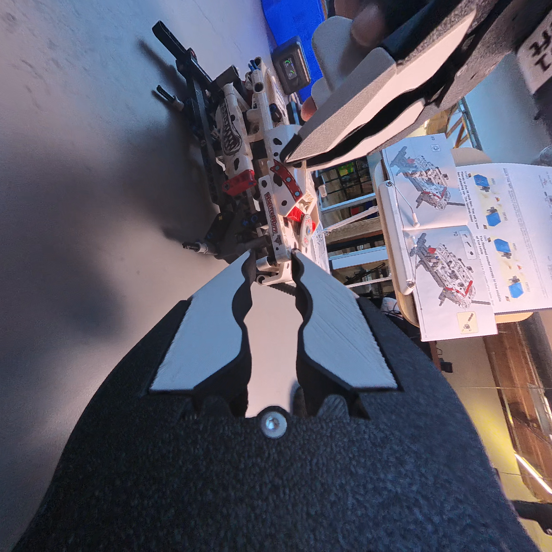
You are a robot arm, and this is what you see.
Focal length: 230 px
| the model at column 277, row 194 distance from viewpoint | 13.9 centimeters |
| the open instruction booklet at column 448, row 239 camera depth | 41.5 centimeters |
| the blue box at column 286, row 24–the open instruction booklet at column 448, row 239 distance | 55.0 centimeters |
